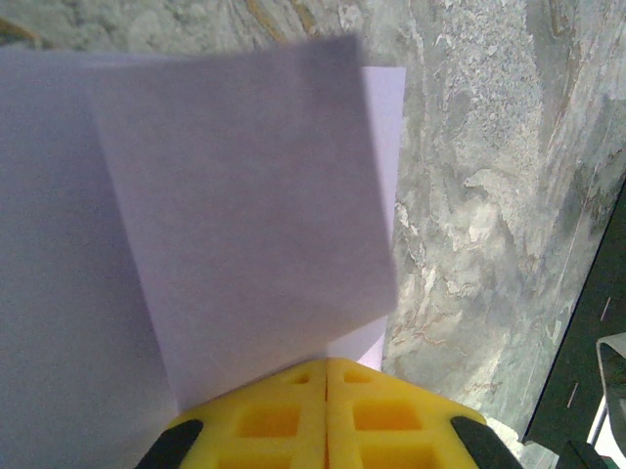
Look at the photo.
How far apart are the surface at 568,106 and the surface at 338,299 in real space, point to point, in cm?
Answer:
16.4
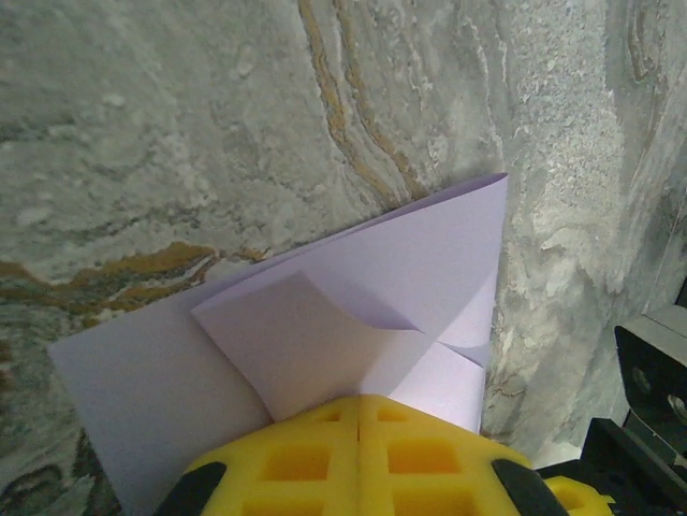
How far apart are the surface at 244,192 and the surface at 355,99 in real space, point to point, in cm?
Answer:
2.5
